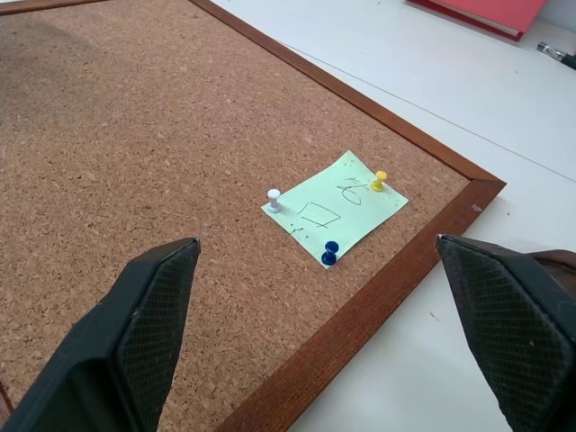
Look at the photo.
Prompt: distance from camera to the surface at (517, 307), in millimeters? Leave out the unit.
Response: 68

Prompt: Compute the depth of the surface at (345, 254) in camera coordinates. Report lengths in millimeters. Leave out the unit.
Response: 189

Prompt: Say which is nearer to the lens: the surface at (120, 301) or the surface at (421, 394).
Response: surface at (120, 301)

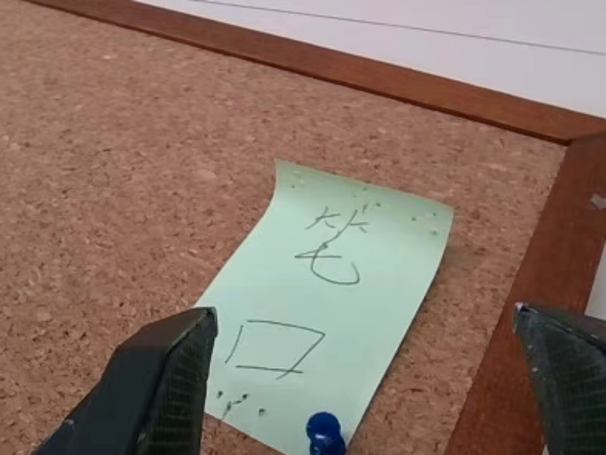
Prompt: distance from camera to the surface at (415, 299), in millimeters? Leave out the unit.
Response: 154

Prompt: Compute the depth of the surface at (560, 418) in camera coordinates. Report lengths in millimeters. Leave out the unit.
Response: 89

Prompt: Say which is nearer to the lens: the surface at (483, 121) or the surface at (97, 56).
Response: surface at (483, 121)

